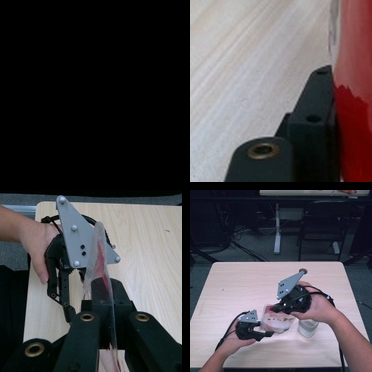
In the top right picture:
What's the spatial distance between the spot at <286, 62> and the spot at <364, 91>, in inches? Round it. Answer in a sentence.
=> A string stretched from the spot at <286, 62> to the spot at <364, 91> would measure 6 in.
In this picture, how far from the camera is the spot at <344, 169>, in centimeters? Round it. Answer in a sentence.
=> In camera coordinates, the spot at <344, 169> has a depth of 9 cm.
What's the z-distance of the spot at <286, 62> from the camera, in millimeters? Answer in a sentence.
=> The spot at <286, 62> lies at roughly 220 mm from the camera.
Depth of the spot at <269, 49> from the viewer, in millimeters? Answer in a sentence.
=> The distance between the lens and the spot at <269, 49> is 227 mm.
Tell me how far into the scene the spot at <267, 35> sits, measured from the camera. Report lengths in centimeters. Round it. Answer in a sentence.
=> The spot at <267, 35> appears at a camera distance of 23 cm.
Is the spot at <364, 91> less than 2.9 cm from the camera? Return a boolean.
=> False
